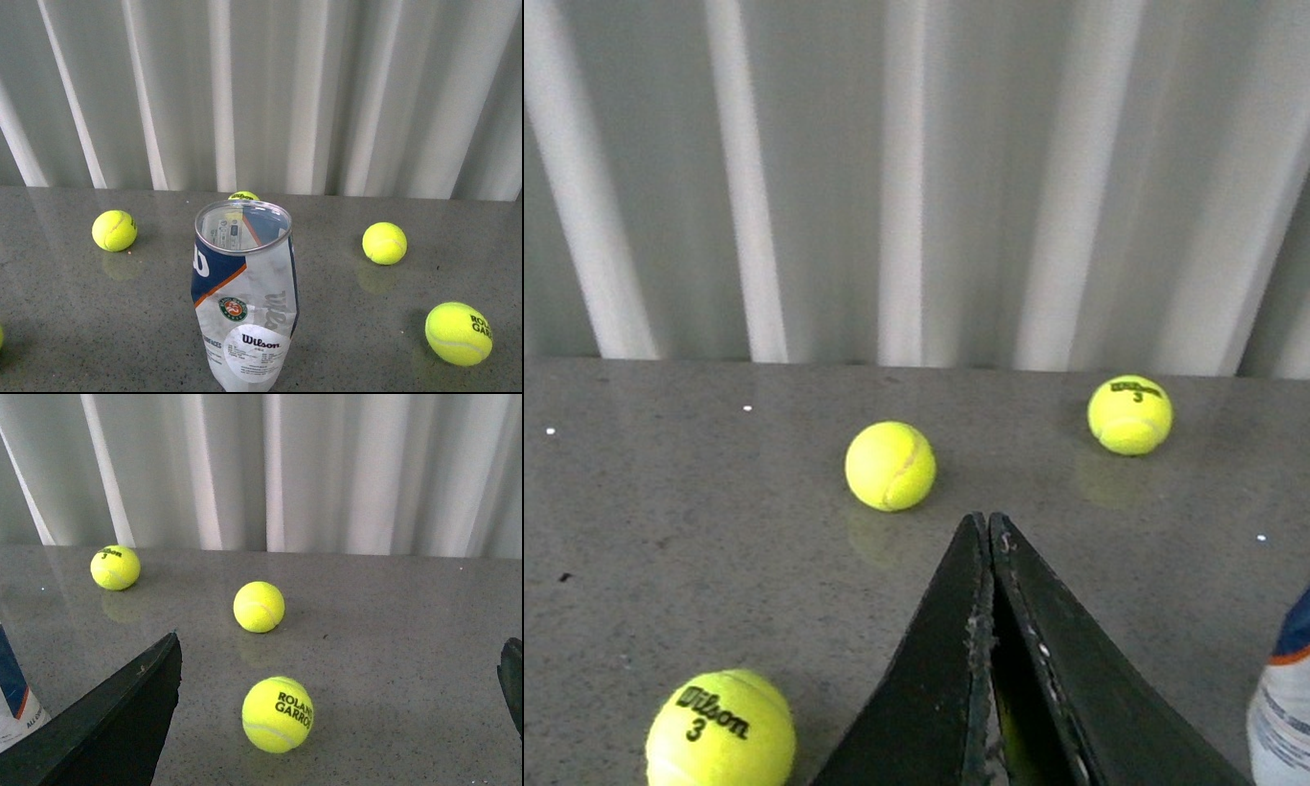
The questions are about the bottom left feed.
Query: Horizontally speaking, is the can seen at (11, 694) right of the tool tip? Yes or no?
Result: No.
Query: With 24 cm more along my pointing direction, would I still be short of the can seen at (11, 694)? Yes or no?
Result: No.
